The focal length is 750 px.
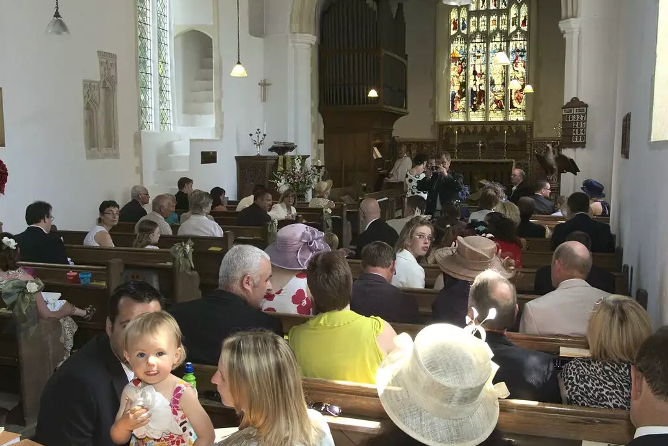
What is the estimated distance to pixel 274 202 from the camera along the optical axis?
9.13 meters

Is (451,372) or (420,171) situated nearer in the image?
(451,372)

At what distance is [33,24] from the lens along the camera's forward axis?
828 cm

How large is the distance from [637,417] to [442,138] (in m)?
18.1

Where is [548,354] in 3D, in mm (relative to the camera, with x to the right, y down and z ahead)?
(814, 500, 2847)

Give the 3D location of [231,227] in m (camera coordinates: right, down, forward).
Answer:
(-1.04, 0.05, 7.54)

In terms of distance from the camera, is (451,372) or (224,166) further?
(224,166)

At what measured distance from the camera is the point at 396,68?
1730 cm

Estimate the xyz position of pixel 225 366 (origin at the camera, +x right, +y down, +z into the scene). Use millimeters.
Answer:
(-281, 370, 1923)

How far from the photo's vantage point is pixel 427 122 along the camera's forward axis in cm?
1983

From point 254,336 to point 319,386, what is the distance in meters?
0.78

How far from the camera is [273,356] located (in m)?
1.90

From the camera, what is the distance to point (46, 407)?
232 cm

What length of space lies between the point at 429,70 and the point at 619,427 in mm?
18090

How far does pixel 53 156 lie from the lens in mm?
8631

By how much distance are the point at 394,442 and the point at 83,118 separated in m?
8.31

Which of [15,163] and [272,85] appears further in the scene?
[272,85]

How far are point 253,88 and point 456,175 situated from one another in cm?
459

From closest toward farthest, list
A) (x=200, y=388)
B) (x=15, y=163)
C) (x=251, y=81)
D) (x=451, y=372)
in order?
(x=451, y=372) → (x=200, y=388) → (x=15, y=163) → (x=251, y=81)

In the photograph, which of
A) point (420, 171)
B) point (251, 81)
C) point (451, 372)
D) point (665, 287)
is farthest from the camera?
point (251, 81)

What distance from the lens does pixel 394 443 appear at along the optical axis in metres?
1.70

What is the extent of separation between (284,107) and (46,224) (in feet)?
26.0

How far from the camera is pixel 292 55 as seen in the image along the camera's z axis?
1342cm
